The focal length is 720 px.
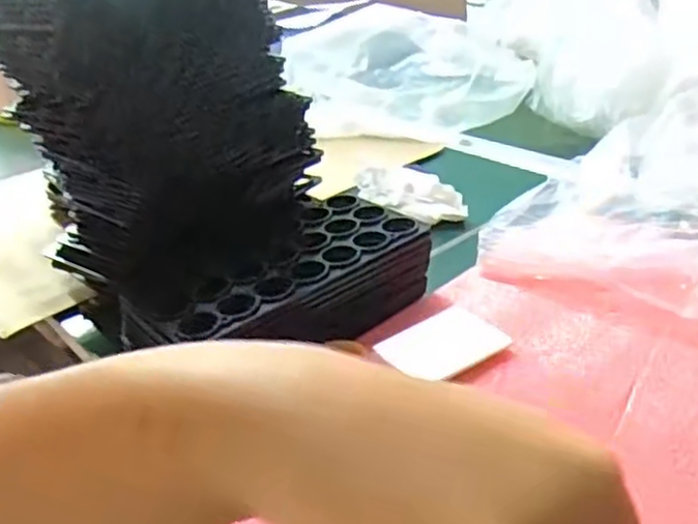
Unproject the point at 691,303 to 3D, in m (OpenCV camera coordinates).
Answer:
(0.210, 0.026, 0.444)

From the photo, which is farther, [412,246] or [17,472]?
[412,246]

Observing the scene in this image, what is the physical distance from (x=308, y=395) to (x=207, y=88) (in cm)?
46.5

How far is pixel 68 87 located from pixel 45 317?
0.19 metres

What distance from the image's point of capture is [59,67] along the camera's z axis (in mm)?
477

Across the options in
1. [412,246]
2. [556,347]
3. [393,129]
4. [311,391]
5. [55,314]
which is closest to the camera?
[311,391]

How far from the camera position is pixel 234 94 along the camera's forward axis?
598 mm

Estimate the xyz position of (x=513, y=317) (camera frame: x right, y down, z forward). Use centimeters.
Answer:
(11.0, 3.7, 48.4)

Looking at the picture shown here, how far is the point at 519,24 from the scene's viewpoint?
2.416 feet

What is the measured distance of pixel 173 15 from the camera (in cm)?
53.1

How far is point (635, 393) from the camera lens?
40.8 cm

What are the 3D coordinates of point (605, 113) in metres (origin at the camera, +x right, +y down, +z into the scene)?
(0.237, -0.137, 0.668)

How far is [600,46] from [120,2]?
0.42 m

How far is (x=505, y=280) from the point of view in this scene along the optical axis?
524mm

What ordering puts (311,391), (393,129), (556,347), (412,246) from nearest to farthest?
1. (311,391)
2. (556,347)
3. (412,246)
4. (393,129)

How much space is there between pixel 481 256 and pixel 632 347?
0.434 ft

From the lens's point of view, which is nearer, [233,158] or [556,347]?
[556,347]

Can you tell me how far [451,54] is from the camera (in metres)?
0.80

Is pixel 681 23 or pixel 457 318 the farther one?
pixel 681 23

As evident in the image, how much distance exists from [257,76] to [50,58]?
182 millimetres

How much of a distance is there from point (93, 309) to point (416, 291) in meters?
0.26

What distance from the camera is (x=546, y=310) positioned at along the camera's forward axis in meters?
0.49

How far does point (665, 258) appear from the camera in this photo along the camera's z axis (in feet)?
1.54
